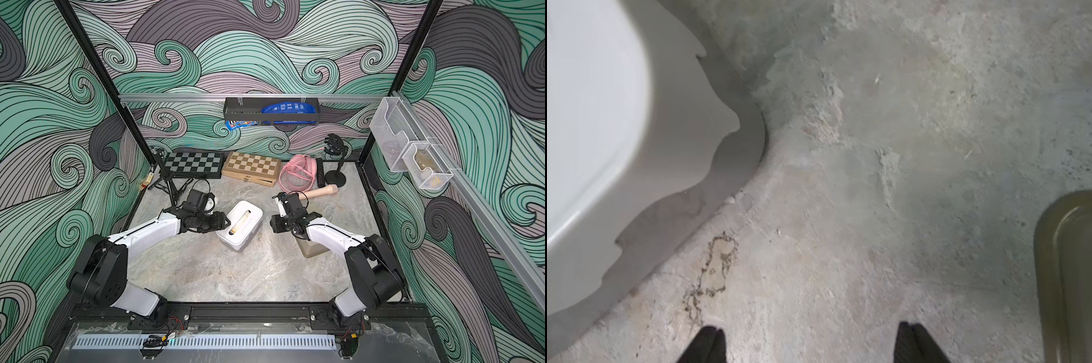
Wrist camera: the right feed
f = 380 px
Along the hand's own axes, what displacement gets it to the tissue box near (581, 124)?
6.1 centimeters left, then 4.4 centimeters up, then 2.9 centimeters forward.

